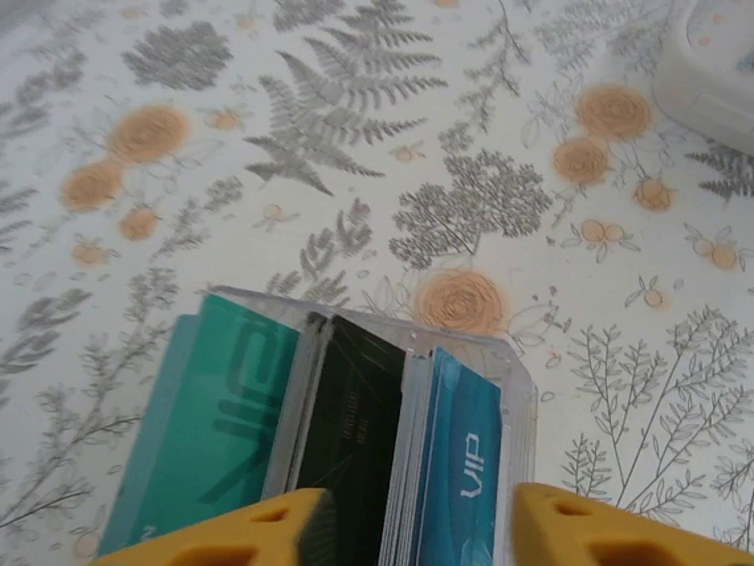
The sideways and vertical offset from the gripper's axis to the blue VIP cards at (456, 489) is 1.2 centimetres to the right and 4.7 centimetres down.
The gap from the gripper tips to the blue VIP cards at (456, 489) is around 7.4 centimetres.
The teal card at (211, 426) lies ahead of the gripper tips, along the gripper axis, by 5.3 centimetres.
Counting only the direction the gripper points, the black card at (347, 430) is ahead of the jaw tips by 6.0 centimetres.
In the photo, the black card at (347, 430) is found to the left of the gripper.
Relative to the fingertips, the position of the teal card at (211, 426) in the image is higher.
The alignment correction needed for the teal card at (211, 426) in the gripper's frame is 6.1 centimetres to the left and 2.2 centimetres down.
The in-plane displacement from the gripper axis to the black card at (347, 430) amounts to 2.2 centimetres to the left and 2.7 centimetres down.
